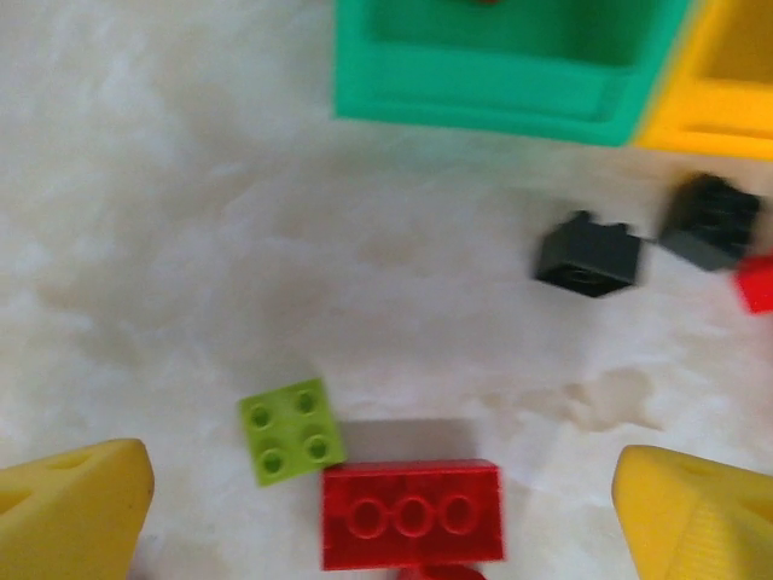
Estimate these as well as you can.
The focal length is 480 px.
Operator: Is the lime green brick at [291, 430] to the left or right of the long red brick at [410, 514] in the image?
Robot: left
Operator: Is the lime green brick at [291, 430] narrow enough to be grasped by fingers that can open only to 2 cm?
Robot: no
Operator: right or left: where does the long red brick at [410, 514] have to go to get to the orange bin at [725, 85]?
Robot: right
